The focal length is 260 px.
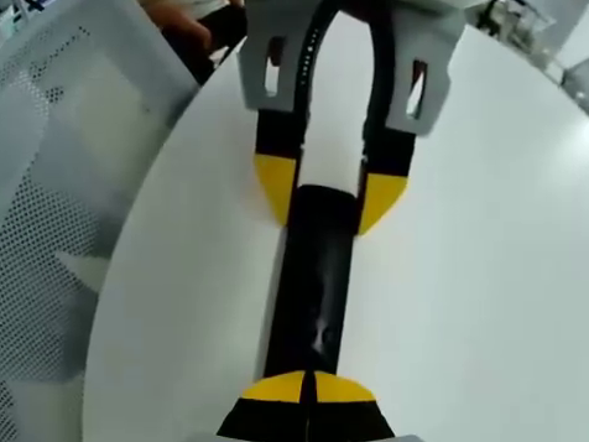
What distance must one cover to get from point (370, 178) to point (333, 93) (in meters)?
0.127

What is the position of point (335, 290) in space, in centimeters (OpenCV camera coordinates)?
(2.2, 3.7, 13.6)

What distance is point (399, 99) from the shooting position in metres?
0.097

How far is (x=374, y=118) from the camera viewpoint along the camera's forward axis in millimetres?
110

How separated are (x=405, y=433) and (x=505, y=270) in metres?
0.142

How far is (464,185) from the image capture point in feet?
0.588

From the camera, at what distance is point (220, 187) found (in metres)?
0.168

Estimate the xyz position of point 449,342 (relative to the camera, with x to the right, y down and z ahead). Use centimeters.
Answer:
(10.0, 7.6, 13.3)

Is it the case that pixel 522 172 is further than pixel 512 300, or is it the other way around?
pixel 522 172

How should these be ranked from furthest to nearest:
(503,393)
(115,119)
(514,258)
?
(115,119)
(514,258)
(503,393)

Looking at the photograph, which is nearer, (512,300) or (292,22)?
(292,22)

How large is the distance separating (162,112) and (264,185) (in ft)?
0.501

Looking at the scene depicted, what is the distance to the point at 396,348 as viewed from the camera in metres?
0.133

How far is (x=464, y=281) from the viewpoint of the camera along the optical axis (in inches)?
5.86

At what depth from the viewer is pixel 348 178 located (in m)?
0.174

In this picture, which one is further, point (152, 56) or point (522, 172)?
point (522, 172)

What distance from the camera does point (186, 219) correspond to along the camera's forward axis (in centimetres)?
15.8

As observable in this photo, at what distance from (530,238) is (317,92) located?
9.17 inches

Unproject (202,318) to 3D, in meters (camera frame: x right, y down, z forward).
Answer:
(-0.053, 0.055, 0.135)

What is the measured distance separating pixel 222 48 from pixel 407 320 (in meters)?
1.126

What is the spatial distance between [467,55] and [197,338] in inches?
19.14

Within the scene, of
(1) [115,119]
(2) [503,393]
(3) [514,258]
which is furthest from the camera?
(1) [115,119]

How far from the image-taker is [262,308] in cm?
13.9
